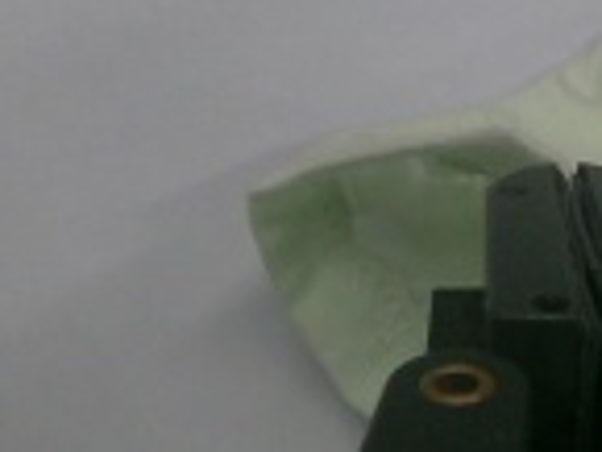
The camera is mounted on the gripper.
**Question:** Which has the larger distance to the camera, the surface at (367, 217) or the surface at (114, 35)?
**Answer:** the surface at (114, 35)

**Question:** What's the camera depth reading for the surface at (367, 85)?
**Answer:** 18 cm

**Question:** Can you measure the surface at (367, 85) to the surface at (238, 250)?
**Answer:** 4 cm

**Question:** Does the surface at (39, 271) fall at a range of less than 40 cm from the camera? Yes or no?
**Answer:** yes

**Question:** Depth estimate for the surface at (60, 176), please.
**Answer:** 17 cm

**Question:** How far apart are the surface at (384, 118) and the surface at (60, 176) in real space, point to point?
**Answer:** 6 cm

